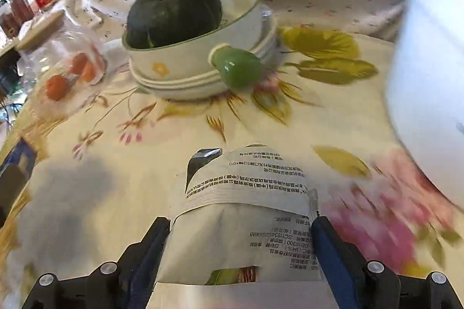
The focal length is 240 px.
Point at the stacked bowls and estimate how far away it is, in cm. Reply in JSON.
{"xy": [203, 58], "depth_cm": 18.1}
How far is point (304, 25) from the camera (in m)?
0.289
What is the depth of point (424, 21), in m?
0.110
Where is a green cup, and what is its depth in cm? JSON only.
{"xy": [237, 66], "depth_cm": 15.4}
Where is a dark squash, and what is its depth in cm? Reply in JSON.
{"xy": [172, 12], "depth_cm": 17.6}
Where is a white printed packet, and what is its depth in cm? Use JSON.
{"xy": [241, 196], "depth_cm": 10.2}
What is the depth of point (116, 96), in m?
0.258
